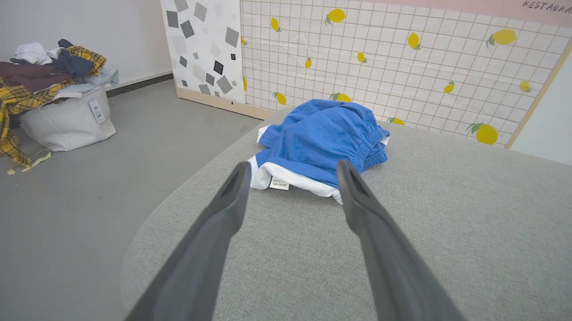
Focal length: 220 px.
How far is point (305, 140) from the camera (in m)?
0.302
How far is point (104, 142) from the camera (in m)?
1.046
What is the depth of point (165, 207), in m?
0.305
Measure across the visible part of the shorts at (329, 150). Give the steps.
True size ≈ 21.7 cm
Endpoints: (256, 137), (386, 160)
Size in pixels = √((386 - 256)² + (160 - 137)²) = 132 px
